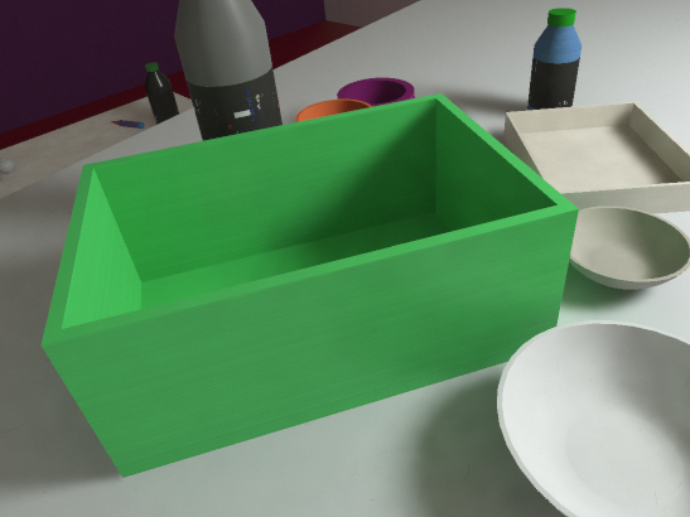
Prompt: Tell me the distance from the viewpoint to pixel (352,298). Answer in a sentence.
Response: The depth is 31.3 cm.

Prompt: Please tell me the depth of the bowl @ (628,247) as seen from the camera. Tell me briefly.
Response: Roughly 46.7 cm from the viewpoint.

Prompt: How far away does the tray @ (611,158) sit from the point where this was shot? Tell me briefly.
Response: 58.8 cm from the camera.

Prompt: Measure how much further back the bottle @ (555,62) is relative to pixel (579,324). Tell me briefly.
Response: 27.2 cm, approximately.

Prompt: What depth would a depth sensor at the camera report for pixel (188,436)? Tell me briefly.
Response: Approximately 34.4 cm.

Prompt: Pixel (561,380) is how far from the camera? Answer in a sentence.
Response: Pixel (561,380) sits about 35.5 cm away.

